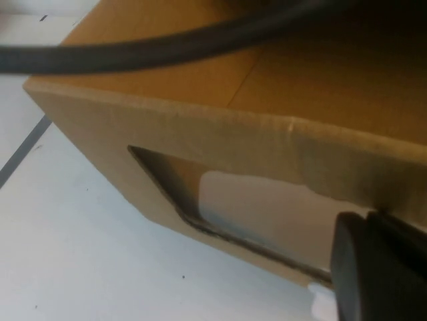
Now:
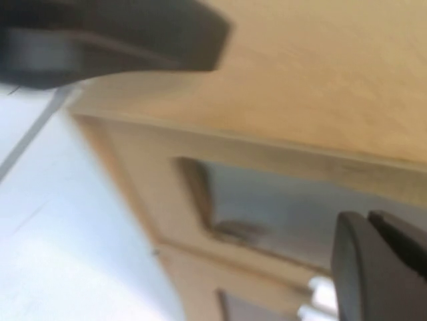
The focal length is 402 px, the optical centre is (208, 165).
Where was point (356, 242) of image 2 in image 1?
on the gripper
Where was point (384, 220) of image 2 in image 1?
on the gripper
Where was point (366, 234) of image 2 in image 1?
on the gripper
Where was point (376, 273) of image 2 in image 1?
on the gripper
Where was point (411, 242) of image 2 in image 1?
on the gripper
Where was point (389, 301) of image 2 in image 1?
on the gripper
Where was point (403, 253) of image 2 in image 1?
on the gripper
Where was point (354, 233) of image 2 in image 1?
on the gripper
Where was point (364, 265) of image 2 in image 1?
on the gripper
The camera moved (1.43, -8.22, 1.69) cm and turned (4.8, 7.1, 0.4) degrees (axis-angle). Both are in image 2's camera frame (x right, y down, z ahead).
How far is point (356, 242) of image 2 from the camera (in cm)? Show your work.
Same point in image 1: it moves with the camera, so can't triangulate
Depth by eye: about 8.6 cm
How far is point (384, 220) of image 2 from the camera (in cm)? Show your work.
Same point in image 1: it moves with the camera, so can't triangulate
Depth by eye: about 10.2 cm
